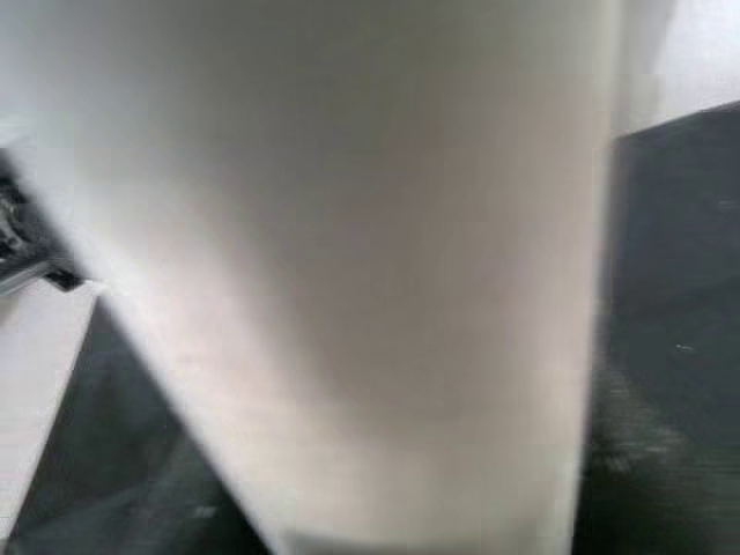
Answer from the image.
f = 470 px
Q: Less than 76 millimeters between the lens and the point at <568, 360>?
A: Yes
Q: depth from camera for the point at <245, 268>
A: It's roughly 41 millimeters from the lens.
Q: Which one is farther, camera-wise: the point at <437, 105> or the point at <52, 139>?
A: The point at <52, 139>, I'd say.
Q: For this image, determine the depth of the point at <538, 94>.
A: That's 39 millimeters.
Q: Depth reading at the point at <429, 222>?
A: It's 47 millimeters away.
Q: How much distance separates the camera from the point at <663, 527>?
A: 59 millimeters from the camera.
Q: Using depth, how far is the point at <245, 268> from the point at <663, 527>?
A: approx 61 millimeters
